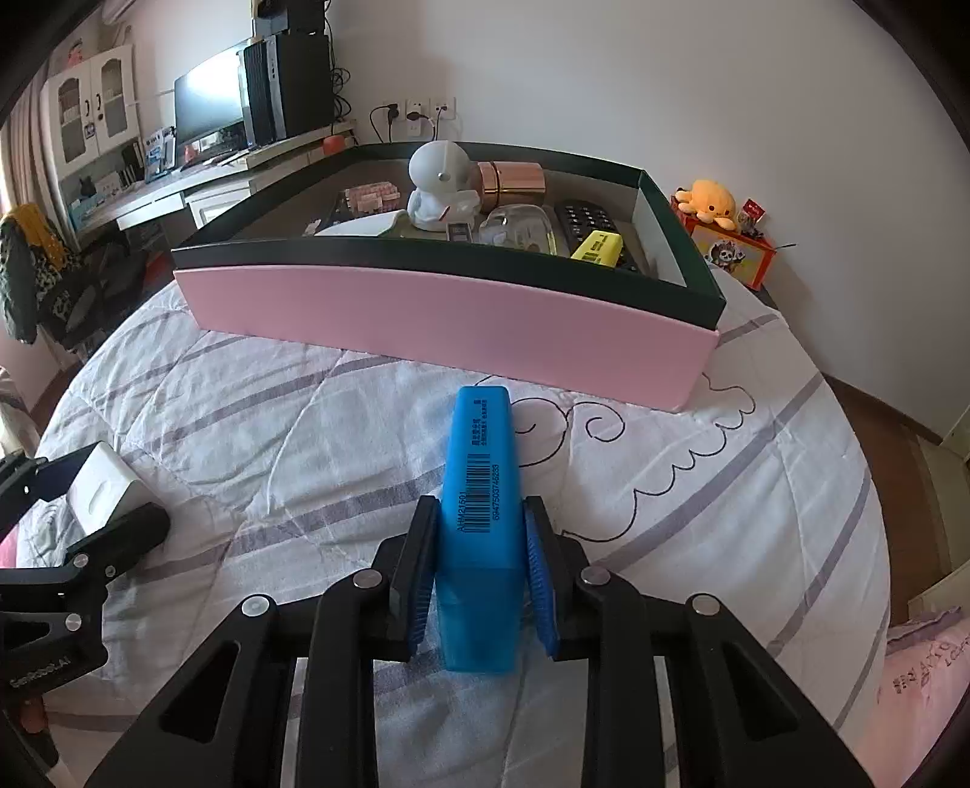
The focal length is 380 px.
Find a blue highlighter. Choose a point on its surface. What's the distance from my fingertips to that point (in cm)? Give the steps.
Where the fingertips would meet: at (480, 518), depth ≈ 12.9 cm
Blue highlighter: at (479, 576), depth ≈ 8.9 cm
Forward = object depth - fingertip depth = 8.9 - 12.9 = -4.0 cm
Right of the fingertips ≈ 0.0 cm
Down from the fingertips ≈ 0.4 cm
Total distance = sqrt(forward^2 + right^2 + down^2) = sqrt((-4.0)^2 + 0.0^2 + 0.4^2) = 4.0 cm
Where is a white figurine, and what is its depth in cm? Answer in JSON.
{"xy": [439, 168], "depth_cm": 20.4}
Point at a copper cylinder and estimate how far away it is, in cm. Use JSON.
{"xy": [507, 182], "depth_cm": 24.3}
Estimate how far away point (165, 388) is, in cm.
15.0
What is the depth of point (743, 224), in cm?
82.1
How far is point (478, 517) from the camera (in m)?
0.102
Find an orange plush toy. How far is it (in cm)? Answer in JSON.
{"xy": [709, 198], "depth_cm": 74.5}
